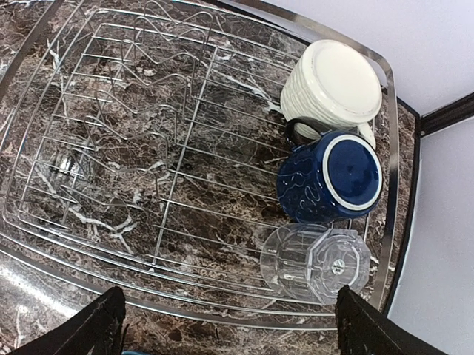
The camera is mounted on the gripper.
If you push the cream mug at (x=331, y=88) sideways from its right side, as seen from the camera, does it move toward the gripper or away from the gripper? toward the gripper
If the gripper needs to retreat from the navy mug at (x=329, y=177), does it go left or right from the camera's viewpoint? left
